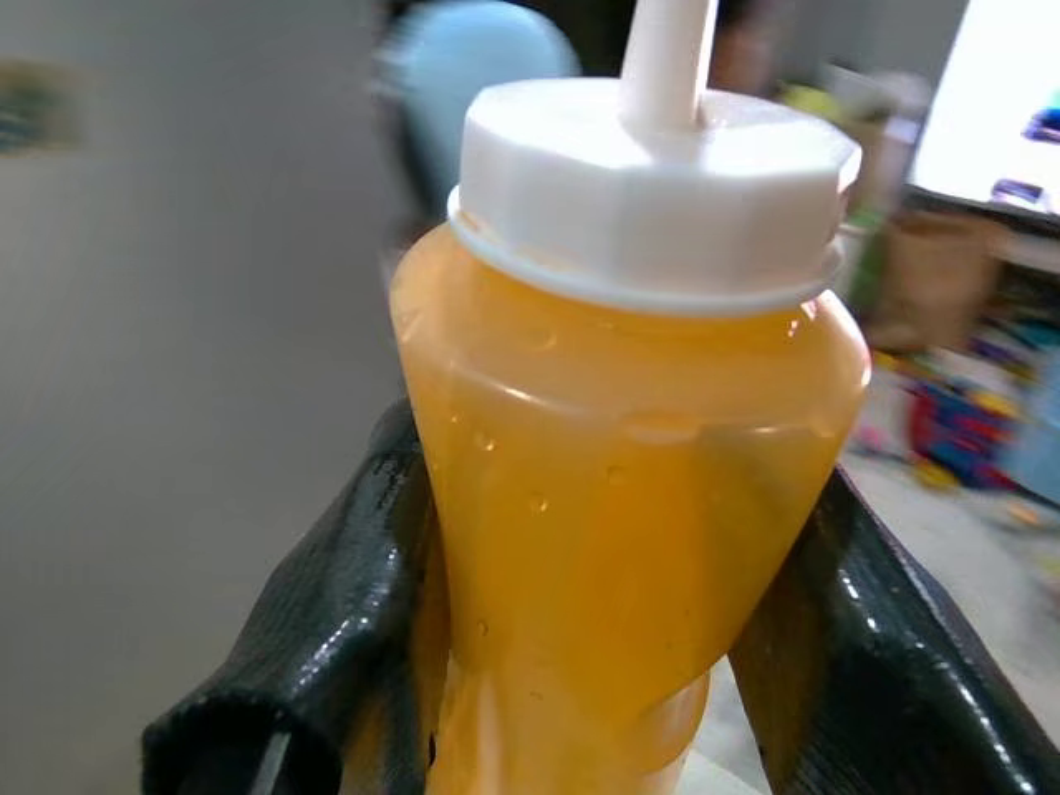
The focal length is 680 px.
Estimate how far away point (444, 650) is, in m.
0.071
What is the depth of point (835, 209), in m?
0.059
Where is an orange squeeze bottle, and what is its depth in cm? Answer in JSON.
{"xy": [621, 499], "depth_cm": 5.6}
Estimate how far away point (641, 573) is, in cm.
6.0
